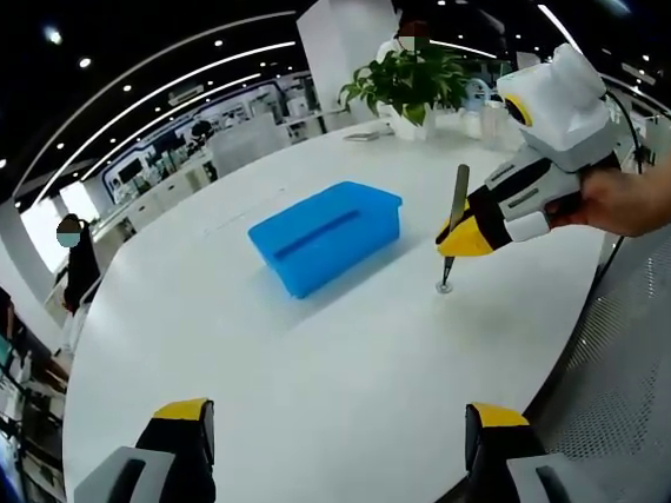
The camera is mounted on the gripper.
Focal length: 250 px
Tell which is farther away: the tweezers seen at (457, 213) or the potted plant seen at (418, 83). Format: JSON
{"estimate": "potted plant"}
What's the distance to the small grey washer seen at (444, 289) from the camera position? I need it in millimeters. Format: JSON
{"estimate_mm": 234}
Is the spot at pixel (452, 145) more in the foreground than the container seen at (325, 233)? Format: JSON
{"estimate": false}
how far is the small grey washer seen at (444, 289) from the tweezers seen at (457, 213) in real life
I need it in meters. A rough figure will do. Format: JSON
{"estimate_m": 0.09}
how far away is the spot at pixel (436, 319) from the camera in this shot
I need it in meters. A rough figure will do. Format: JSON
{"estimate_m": 0.21}
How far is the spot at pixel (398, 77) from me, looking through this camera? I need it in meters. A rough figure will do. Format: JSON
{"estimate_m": 0.53}
